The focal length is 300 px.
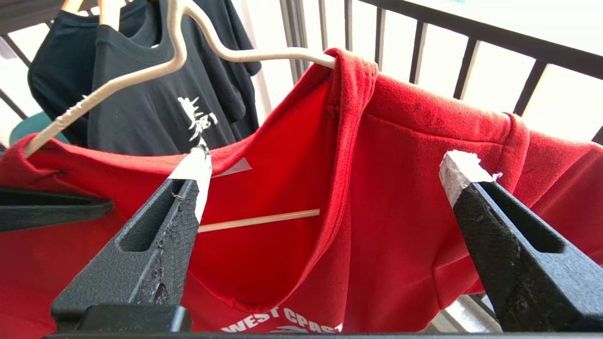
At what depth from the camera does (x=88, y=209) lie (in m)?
0.16

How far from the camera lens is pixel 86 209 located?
157mm

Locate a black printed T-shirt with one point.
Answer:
[141,108]

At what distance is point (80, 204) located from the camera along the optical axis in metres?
0.16
